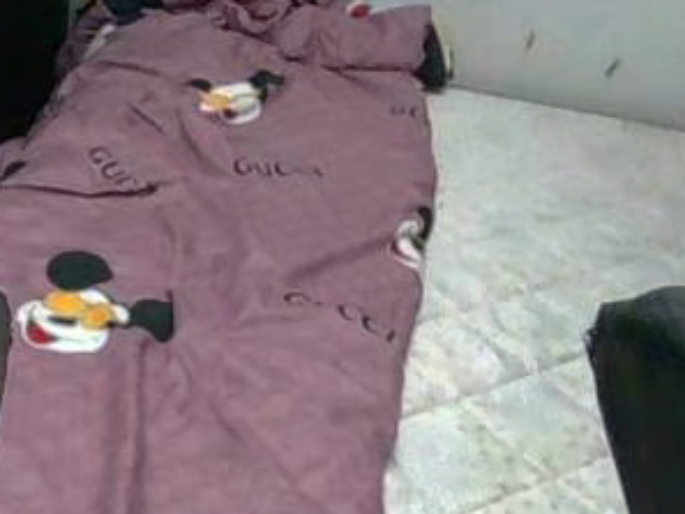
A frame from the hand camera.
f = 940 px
distance from camera to the point at 326,369: 0.671m
the point at 360,139 ↔ the point at 340,35 distance: 0.250m
the point at 503,229 ↔ the point at 552,510 distance: 0.395m
the point at 340,35 camera distance: 1.218m
camera depth of the point at 74,496: 0.536m
